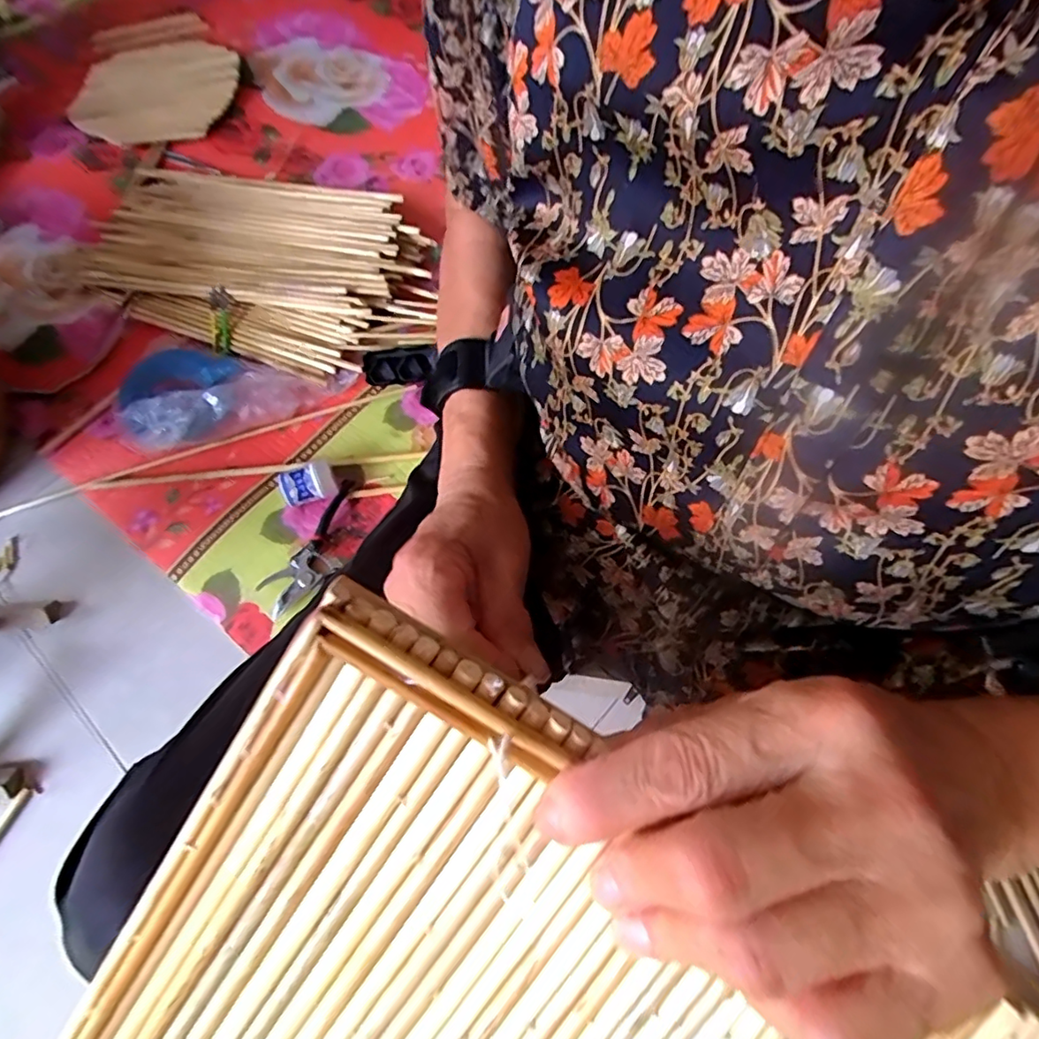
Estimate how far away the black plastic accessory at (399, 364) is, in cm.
84.7
